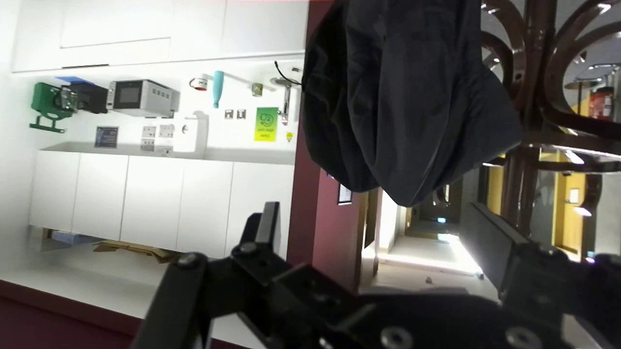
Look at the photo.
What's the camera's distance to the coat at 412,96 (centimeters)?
30.1 centimeters
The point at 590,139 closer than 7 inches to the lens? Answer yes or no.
no
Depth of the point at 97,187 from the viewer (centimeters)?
294.5 centimeters
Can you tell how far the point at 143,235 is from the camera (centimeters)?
272.0 centimeters
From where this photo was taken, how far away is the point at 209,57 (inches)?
90.2 inches
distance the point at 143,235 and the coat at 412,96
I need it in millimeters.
2863 millimeters
